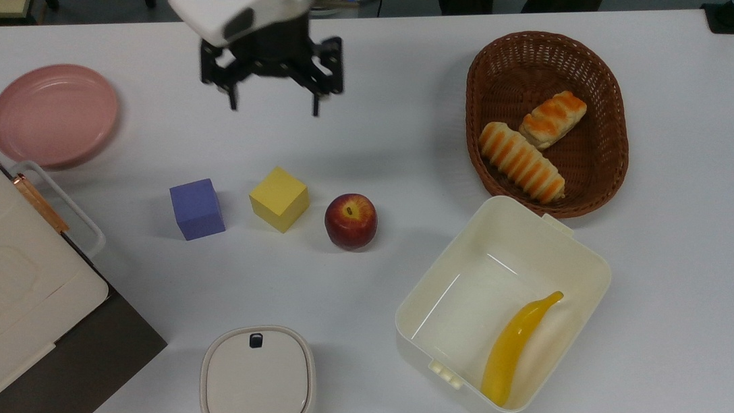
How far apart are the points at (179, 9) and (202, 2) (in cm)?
2.2
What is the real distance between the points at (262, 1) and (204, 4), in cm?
4.6
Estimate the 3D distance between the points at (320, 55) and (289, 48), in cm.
5.1
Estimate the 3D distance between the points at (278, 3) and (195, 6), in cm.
6.9
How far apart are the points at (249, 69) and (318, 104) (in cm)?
9.4
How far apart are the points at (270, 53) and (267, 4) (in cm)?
6.9
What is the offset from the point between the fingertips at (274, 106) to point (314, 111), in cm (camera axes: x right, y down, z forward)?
4.6, 0.9, -1.1
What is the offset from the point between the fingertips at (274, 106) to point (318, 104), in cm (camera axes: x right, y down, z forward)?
5.1, 0.1, -1.5
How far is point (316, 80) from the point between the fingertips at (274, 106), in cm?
6.6
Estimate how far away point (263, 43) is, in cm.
55.7
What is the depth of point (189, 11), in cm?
49.0
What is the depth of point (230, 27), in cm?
50.1
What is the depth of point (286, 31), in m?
0.551
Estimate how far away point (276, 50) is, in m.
0.566
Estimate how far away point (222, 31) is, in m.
0.498
